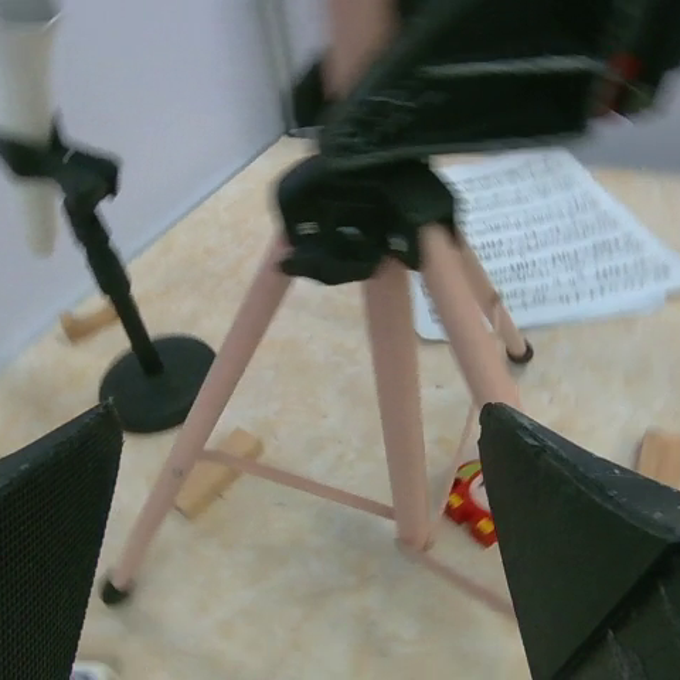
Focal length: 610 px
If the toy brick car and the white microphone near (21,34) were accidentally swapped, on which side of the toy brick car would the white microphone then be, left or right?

right

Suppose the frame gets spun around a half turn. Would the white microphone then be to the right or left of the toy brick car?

right

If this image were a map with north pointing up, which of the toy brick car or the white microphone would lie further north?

the white microphone

